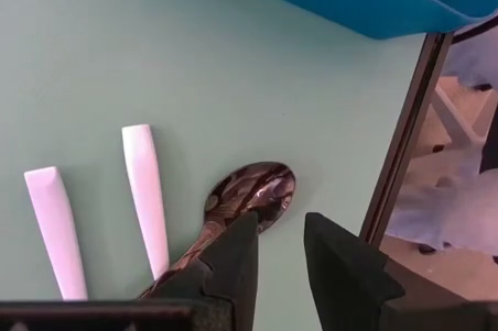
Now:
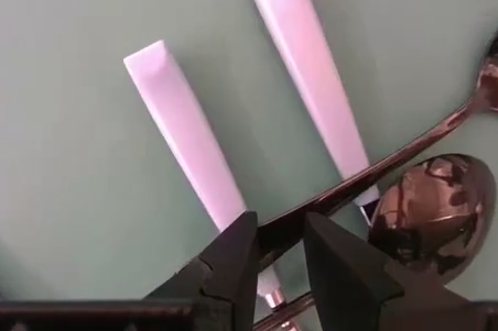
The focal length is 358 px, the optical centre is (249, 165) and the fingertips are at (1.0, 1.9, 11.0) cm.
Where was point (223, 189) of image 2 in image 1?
[74, 274]
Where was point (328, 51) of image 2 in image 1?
[159, 186]
